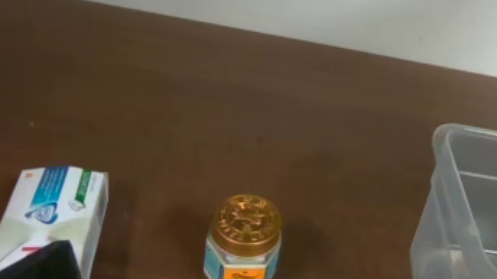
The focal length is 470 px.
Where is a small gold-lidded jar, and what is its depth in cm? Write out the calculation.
Pixel: (244, 233)
Opposite edges: (206, 242), (279, 251)
Apparent span = sqrt((279 - 206)**2 + (251 - 242)**2) = 74 px
Real span ~ 4.1 cm
Distance = focal length * real span / apparent span = 470 * 4.1 / 74 = 26.0 cm
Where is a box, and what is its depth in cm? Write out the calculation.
Pixel: (55, 210)
Opposite edges: (3, 219), (97, 240)
Apparent span = sqrt((97 - 3)**2 + (240 - 219)**2) = 96 px
Real span ~ 5.2 cm
Distance = focal length * real span / apparent span = 470 * 5.2 / 96 = 25.5 cm
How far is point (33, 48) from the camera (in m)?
0.485
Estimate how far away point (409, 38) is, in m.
0.620
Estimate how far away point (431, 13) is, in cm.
60.2
